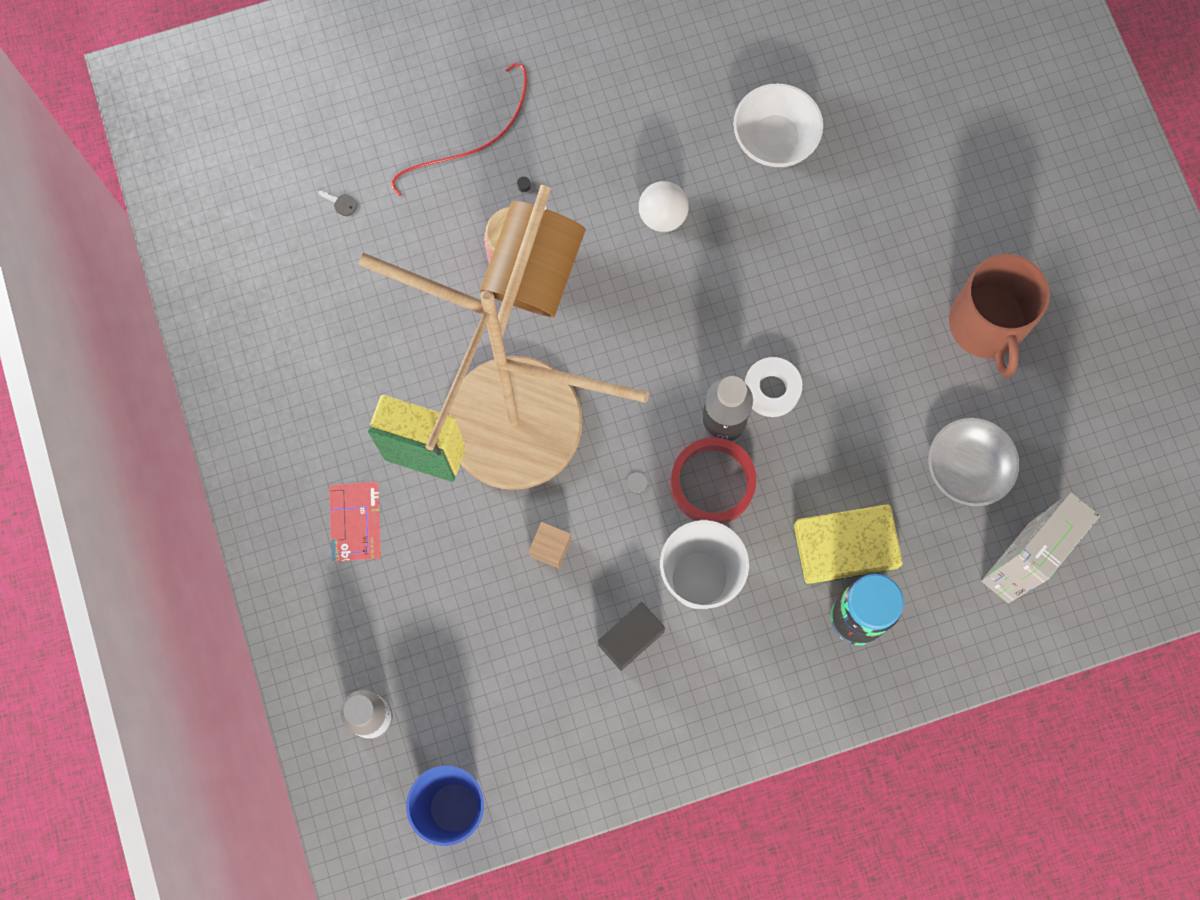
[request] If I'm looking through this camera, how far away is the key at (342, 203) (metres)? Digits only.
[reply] 1.85
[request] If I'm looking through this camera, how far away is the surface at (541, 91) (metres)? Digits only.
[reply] 1.89
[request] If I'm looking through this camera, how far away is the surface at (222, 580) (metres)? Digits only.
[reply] 2.17
